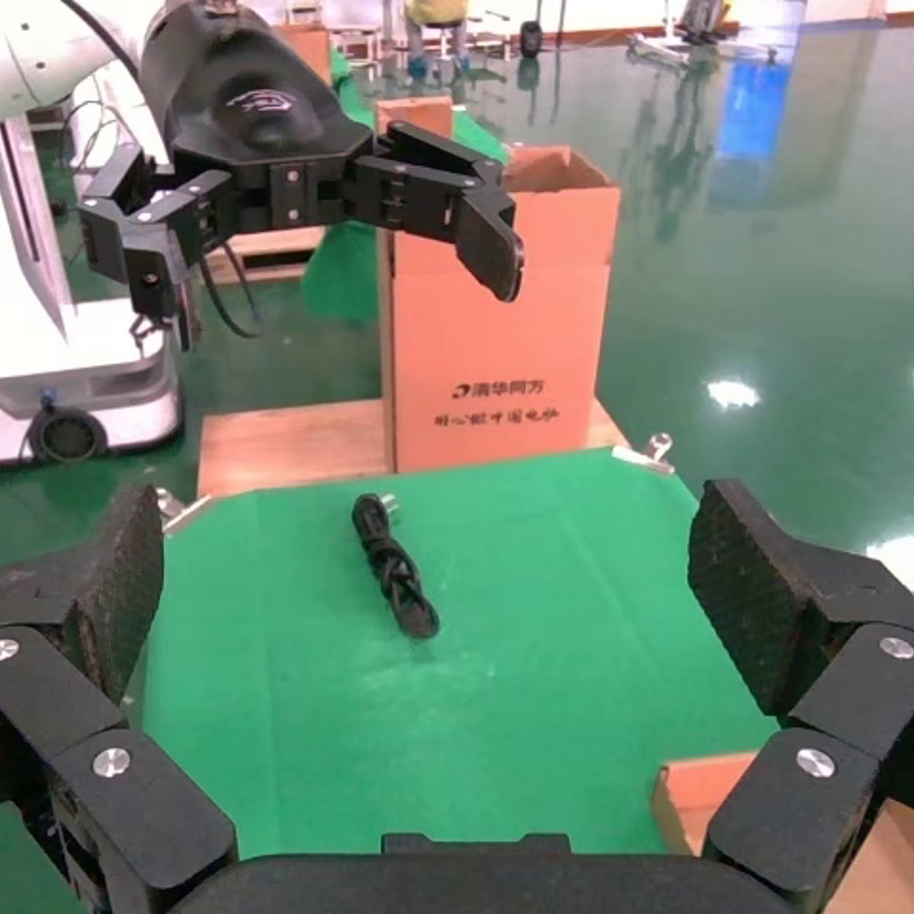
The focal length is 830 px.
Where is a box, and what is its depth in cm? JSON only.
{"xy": [488, 360], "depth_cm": 158.3}
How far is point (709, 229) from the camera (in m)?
3.277
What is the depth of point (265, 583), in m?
0.848
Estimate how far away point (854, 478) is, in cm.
196.1
